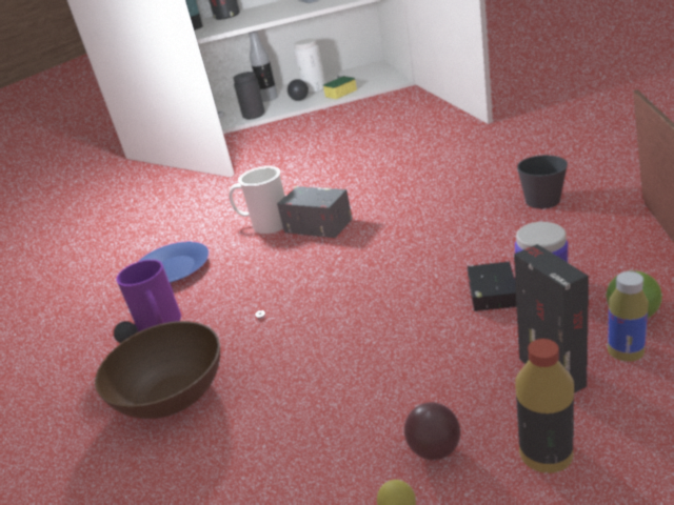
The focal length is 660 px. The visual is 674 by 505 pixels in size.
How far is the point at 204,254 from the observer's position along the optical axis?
1292mm

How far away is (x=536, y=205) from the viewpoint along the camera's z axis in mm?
1234

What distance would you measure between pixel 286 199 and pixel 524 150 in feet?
1.809

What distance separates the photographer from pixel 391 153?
1.587 meters

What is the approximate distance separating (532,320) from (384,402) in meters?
0.221

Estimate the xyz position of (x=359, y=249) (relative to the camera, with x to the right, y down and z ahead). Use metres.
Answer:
(0.042, -0.005, 1.229)

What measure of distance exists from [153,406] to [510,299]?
535mm

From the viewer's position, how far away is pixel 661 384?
82.0cm

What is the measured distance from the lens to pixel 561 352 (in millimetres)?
795

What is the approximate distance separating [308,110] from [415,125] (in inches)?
15.39

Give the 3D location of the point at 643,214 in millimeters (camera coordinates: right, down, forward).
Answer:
(539, -68, 1157)

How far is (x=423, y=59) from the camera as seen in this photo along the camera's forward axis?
1.871m

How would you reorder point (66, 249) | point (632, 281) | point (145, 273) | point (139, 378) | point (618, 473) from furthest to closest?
point (66, 249)
point (145, 273)
point (139, 378)
point (632, 281)
point (618, 473)

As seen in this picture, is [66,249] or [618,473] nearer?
[618,473]

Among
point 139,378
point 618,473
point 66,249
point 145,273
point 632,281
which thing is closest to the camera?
point 618,473

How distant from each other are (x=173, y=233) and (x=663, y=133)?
0.965 meters

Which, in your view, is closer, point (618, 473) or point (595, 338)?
point (618, 473)

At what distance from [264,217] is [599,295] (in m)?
0.653

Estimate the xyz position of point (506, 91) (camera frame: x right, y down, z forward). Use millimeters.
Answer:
(463, -443, 1806)

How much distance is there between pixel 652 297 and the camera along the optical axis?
0.889 m

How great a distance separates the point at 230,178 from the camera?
5.363 ft

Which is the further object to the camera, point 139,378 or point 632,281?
point 139,378

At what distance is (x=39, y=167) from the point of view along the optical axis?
77.57 inches
